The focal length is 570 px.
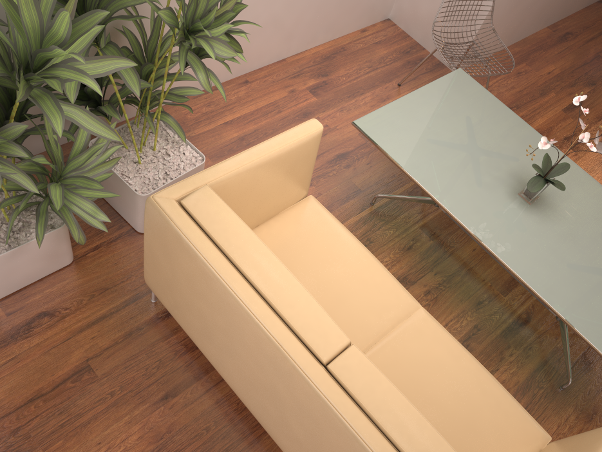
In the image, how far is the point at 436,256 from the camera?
3289mm

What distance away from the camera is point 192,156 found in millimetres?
2920

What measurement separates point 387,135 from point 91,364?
1802 mm

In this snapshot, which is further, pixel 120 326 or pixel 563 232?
pixel 563 232

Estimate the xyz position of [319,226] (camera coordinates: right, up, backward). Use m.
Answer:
(0.09, -0.01, -2.67)

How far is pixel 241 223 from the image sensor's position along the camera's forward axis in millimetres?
2050

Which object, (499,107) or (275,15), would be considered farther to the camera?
(275,15)

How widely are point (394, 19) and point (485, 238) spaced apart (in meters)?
2.57

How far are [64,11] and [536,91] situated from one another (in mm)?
3915

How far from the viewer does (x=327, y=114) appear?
12.5 feet

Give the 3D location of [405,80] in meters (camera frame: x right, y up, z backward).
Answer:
(0.73, 1.02, -4.13)

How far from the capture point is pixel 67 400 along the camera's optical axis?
233 cm

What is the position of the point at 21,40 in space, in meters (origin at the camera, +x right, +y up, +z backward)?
(-0.81, 0.53, -1.69)

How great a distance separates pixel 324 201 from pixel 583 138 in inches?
54.1

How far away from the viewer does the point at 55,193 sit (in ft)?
7.18

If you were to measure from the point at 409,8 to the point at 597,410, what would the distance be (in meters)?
3.13

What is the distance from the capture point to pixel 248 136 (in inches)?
139

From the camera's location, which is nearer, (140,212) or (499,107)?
(140,212)

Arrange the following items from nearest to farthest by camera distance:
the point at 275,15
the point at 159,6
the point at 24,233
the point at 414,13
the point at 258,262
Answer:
the point at 258,262
the point at 24,233
the point at 159,6
the point at 275,15
the point at 414,13

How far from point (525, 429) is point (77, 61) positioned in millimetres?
2140

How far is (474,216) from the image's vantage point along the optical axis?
108 inches

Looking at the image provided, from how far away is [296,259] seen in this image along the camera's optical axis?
2527mm

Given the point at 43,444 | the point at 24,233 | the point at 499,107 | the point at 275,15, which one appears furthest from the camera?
the point at 275,15
